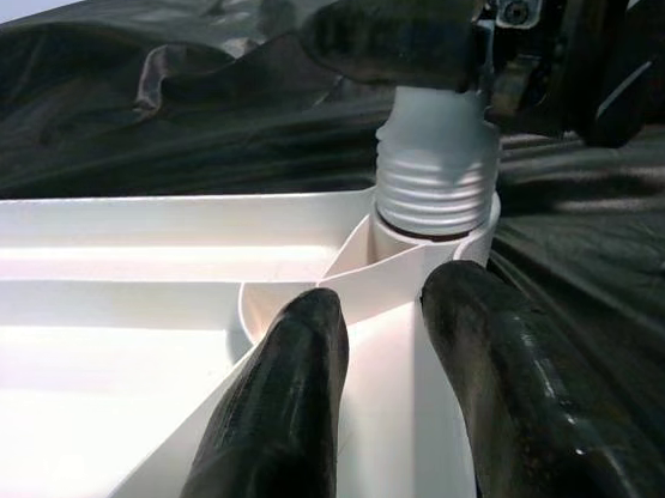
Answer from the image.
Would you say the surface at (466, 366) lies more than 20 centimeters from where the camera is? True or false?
false
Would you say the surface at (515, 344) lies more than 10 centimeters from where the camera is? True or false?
false
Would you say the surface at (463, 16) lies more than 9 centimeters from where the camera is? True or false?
true
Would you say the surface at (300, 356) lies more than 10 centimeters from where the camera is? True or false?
false
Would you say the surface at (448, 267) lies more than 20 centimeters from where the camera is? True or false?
false
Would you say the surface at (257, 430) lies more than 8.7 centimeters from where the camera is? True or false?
false
